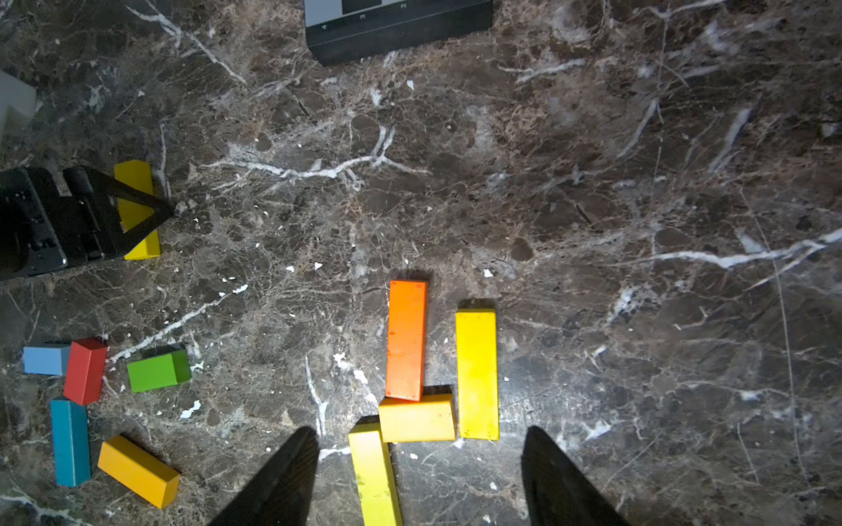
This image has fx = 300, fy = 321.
what sideways move puts the gripper in line with the short yellow-orange block near 127,463? I need it in cm.
Answer:
30.3 centimeters to the left.
is it lined up with the orange bar near 408,293 within 2 centimeters or not
Yes or no?
Answer:
No.
how far from the yellow bar near 475,320 are the gripper tips right now
I need it in cm.
Answer:
13.5 centimeters.
How far in front of the end effector tip, along its axis, is the short yellow-orange block near 127,463? I need it in cm.
Answer:
12.5 centimeters.
